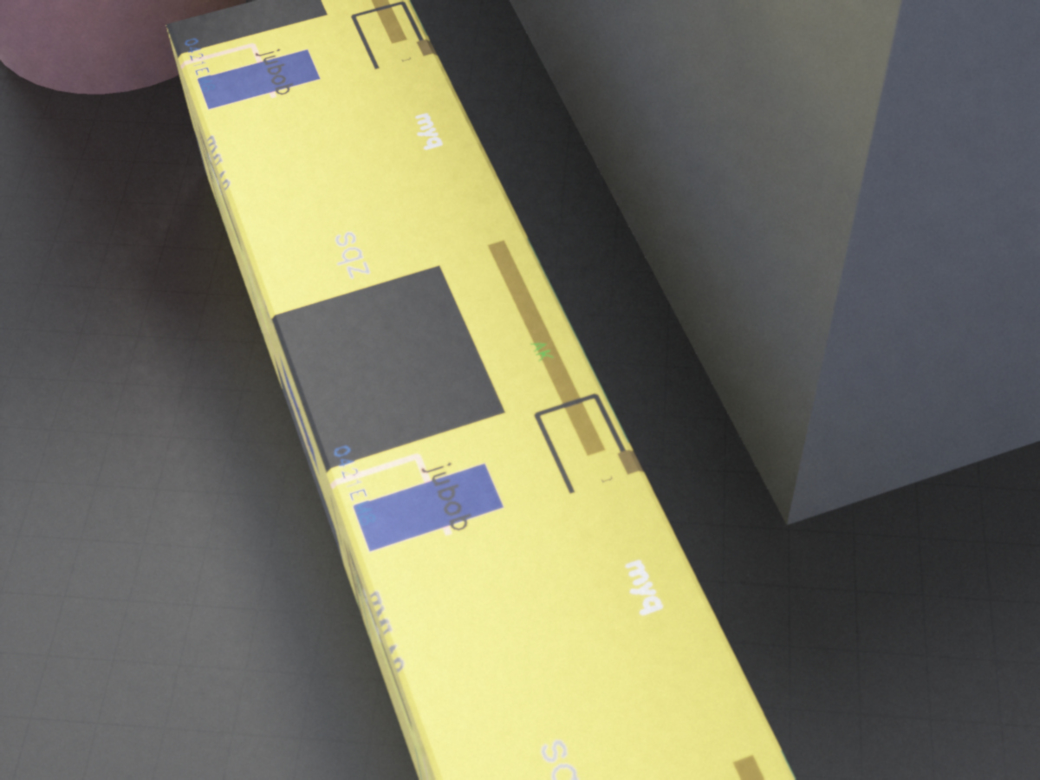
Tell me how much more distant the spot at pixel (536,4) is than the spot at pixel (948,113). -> roughly 13.3 centimetres
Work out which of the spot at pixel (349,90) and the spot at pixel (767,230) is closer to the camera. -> the spot at pixel (767,230)
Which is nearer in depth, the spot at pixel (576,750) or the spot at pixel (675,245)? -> the spot at pixel (576,750)
